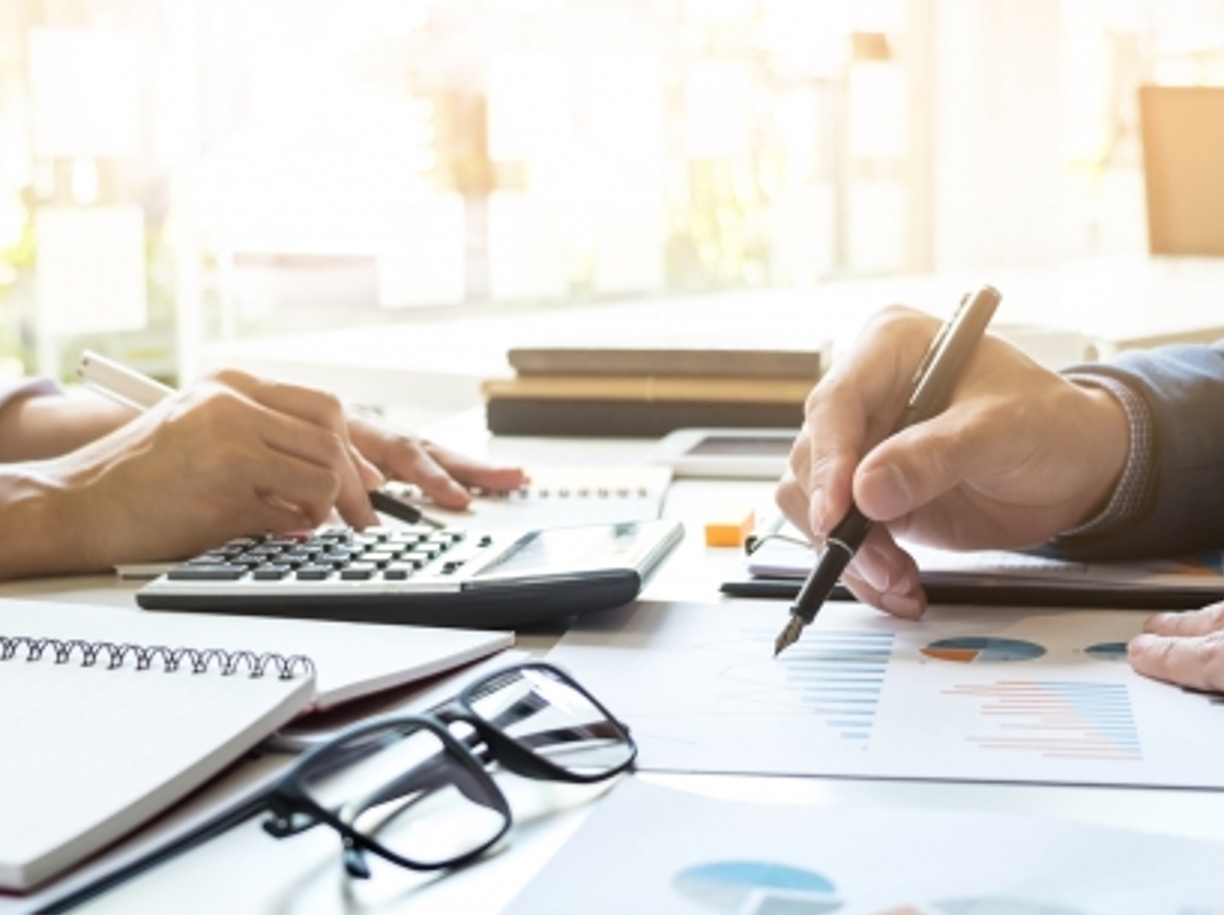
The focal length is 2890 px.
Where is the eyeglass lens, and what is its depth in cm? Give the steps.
Position in the image: (411, 796)
Opposite edges: (306, 775), (501, 829)
Size in the image = √((501 - 306)² + (829 - 775)²) = 202 px
Actual size ≈ 5.1 cm
Depth = focal length · actual size / size in the image = 2890 · 5.1 / 202 = 73.0 cm
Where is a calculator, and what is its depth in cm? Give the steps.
Position in the image: (426, 575)
Opposite edges: (139, 593), (659, 563)
Size in the image = √((659 - 139)² + (593 - 563)²) = 521 px
Actual size ≈ 17.0 cm
Depth = focal length · actual size / size in the image = 2890 · 17.0 / 521 = 94.3 cm
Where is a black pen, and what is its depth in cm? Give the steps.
Position in the image: (914, 414)
Opposite edges: (779, 653), (989, 288)
Size in the image = √((989 - 779)² + (653 - 288)²) = 421 px
Actual size ≈ 14.4 cm
Depth = focal length · actual size / size in the image = 2890 · 14.4 / 421 = 98.9 cm
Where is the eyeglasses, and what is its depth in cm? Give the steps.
Position in the image: (447, 769)
Opposite edges: (264, 829), (614, 716)
Size in the image = √((614 - 264)² + (829 - 716)²) = 368 px
Actual size ≈ 9.5 cm
Depth = focal length · actual size / size in the image = 2890 · 9.5 / 368 = 74.6 cm
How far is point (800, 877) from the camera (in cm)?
68.0
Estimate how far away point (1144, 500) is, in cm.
101.4
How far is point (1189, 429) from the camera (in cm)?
102.8
